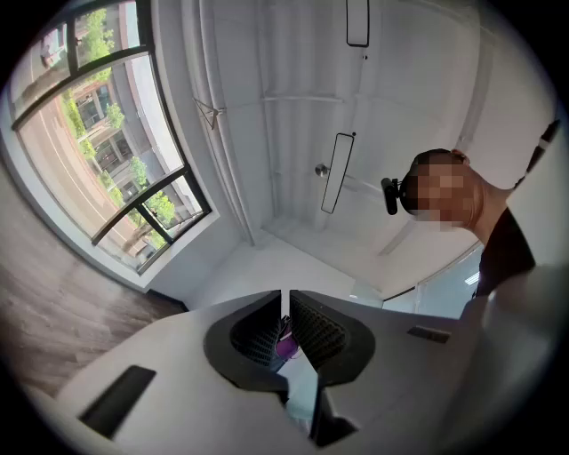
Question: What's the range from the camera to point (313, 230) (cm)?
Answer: Roughly 314 centimeters from the viewpoint.

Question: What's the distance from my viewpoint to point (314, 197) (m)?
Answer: Roughly 2.59 meters.

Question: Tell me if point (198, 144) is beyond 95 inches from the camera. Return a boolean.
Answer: false

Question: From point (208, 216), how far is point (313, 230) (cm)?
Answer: About 225 centimeters apart.

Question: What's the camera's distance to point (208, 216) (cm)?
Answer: I'd say 205 centimeters.

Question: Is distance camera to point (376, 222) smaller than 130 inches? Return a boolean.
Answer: true

